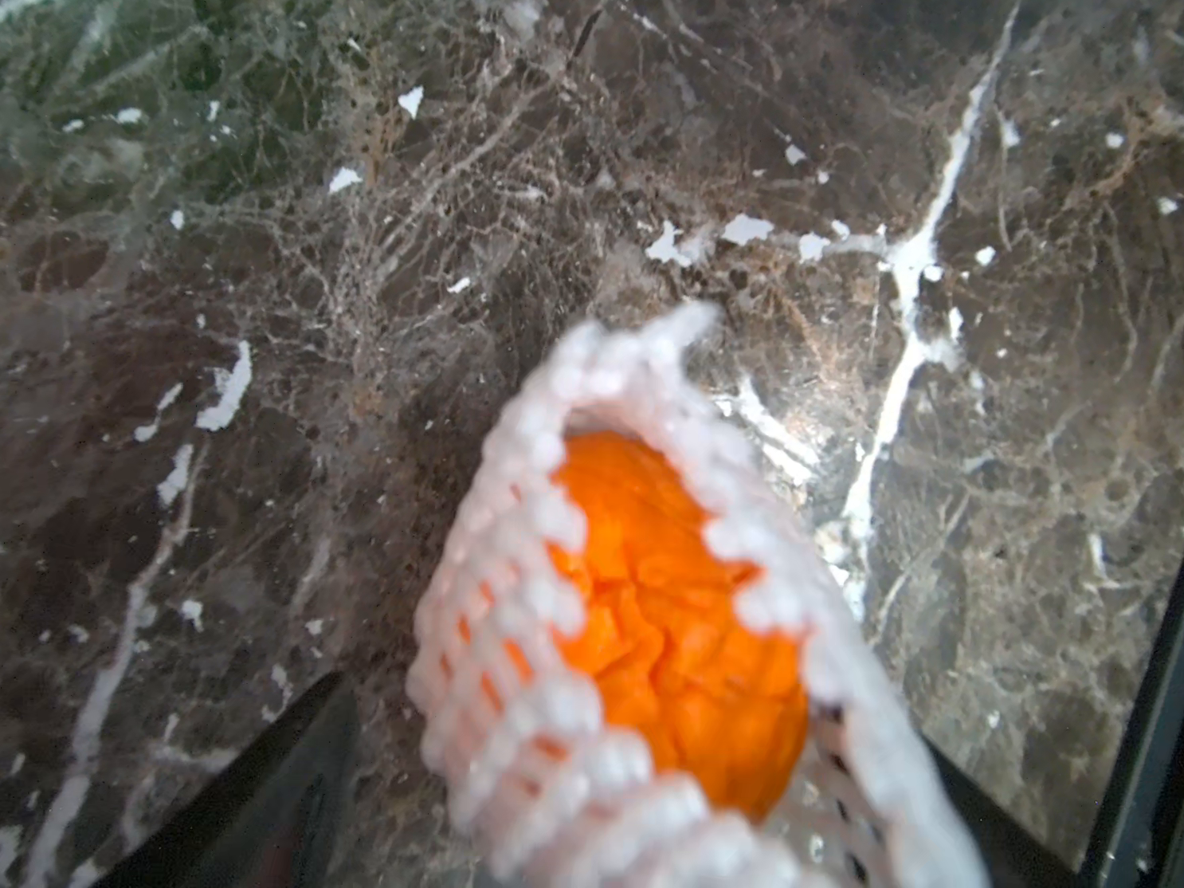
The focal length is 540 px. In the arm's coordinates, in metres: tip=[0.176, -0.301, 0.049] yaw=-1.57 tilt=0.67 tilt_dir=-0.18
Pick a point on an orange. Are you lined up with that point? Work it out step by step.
Orange: at (695, 680)
Where the gripper would land if it went straight down: (563, 645)
Offset right in the image: about 0.015 m
Offset up in the image: about 0.007 m, ignoring height (the point only appears below the landing spot because of the viewpoint)
Image right, in the arm's axes = (cos(yaw), sin(yaw)) = (cos(-1.57), sin(-1.57)) = (0.001, -1.000)
Image up, in the arm's axes = (-sin(yaw), cos(yaw)) = (1.000, 0.001)
Move = offset right * image right + offset up * image up = 0.015 * (0.001, -1.000) + 0.007 * (1.000, 0.001) = (0.007, -0.015) m
Goal = tip + move = (0.176, -0.301) + (0.007, -0.015) = (0.183, -0.316) m
Distance to move = sqrt(0.007^2 + (-0.015)^2) = 0.017 m
Lined up (within 0.02 m)? 0.017 < 0.02, so yes
